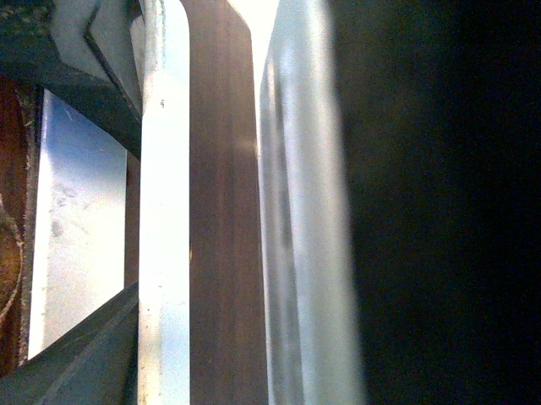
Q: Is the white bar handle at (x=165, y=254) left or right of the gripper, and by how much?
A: Left by 0.035 m
